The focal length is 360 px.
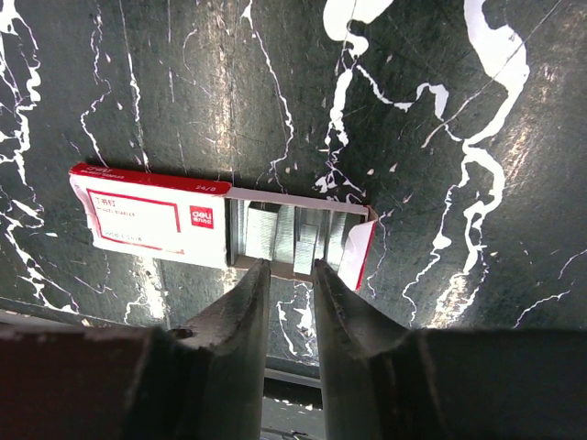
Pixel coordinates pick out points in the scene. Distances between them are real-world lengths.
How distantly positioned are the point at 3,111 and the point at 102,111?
1.82 inches

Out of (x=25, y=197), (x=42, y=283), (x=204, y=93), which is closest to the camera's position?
(x=204, y=93)

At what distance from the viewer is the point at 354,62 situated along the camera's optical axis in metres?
0.115

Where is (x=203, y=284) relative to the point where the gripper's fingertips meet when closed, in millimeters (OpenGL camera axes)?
(-47, -12, -37)

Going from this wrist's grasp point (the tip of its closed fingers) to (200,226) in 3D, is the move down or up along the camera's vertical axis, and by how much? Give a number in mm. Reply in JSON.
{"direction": "up", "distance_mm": 18}

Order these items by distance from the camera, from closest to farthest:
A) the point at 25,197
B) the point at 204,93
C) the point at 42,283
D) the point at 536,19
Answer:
the point at 536,19 → the point at 204,93 → the point at 25,197 → the point at 42,283

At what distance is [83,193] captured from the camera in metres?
0.152

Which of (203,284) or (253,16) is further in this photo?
(203,284)

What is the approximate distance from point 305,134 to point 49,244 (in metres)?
0.154

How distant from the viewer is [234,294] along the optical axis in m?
0.104

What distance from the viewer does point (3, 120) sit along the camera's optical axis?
0.494 ft

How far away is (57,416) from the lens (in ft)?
0.097

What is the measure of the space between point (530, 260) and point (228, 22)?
0.475ft

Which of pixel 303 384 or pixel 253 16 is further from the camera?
pixel 303 384

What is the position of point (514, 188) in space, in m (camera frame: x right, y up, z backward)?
(0.079, 0.013, -0.129)

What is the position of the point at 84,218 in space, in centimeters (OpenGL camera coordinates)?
(-10.4, 0.3, -17.5)

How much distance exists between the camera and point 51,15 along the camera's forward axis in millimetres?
123

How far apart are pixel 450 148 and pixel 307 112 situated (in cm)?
5.2

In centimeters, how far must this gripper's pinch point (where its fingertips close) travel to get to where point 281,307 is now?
4.4

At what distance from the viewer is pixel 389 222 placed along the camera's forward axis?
14.6cm

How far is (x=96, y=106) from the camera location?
13.9 centimetres

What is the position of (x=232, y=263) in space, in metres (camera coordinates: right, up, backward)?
(-0.029, -0.018, -0.161)

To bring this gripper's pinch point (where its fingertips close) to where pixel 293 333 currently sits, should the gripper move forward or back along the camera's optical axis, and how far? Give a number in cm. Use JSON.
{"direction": "forward", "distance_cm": 4.6}

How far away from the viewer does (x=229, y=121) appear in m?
0.133

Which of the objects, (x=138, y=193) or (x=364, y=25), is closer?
(x=364, y=25)

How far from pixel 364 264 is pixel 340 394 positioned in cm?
7.8

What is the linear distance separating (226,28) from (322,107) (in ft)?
0.132
